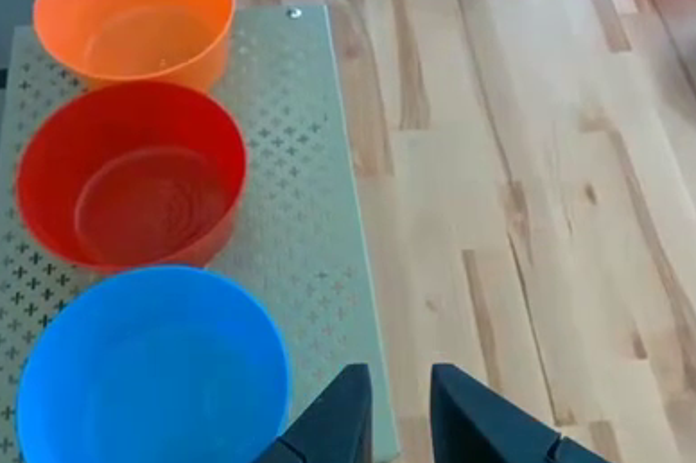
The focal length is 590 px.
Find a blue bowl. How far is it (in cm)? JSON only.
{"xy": [155, 377], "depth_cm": 29.1}
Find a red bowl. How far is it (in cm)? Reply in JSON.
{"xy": [131, 173], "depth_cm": 34.5}
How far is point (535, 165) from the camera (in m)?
0.533
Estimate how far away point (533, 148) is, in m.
0.541
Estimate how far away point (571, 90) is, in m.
0.570
